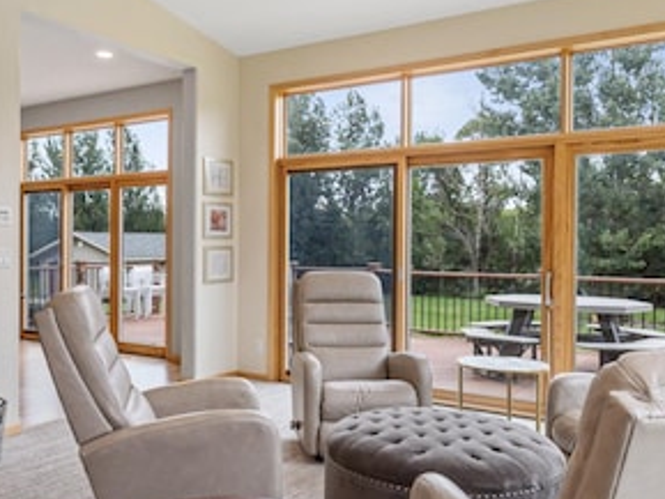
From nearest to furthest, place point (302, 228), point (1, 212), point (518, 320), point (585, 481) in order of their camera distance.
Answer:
point (585, 481), point (1, 212), point (518, 320), point (302, 228)

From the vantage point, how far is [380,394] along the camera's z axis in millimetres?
4107

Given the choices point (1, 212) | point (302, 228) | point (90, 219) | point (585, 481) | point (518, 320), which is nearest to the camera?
point (585, 481)

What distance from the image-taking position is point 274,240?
6253 mm

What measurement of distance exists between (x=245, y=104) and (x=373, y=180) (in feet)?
4.64

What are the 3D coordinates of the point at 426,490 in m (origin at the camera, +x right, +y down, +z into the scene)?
(0.24, 0.64, 2.00)

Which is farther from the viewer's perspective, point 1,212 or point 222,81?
point 222,81

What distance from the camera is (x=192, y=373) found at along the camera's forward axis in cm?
594

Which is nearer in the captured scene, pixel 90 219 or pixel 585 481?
pixel 585 481

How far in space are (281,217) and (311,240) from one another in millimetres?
333

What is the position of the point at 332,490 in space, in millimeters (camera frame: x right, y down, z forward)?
(-16, 991, 3040)

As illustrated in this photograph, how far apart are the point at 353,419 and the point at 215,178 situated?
10.6ft

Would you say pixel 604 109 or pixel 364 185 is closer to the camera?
pixel 604 109

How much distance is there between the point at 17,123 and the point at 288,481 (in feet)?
9.21

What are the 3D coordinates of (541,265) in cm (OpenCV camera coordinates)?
(143, 10, 525)

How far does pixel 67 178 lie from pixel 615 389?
7.54 m

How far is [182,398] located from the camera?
11.2 feet

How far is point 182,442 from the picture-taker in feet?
8.74

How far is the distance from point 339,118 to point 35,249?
4310 mm

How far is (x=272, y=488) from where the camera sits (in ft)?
9.20

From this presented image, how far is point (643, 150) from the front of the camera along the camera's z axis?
16.1 feet

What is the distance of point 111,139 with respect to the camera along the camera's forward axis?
24.6 feet

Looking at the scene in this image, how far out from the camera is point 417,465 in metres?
2.77
